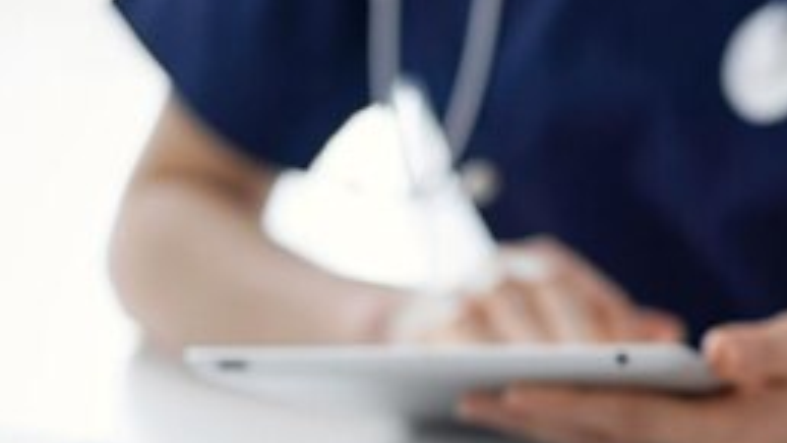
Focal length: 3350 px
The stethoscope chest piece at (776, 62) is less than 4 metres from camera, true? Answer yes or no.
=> yes
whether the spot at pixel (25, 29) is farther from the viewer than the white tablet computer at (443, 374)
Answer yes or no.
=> yes
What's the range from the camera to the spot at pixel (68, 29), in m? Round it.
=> 2.09 metres
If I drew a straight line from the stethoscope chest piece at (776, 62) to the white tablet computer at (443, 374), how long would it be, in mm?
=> 321 millimetres
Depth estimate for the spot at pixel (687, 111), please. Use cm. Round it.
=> 152 centimetres
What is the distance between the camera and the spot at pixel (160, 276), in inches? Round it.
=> 61 inches
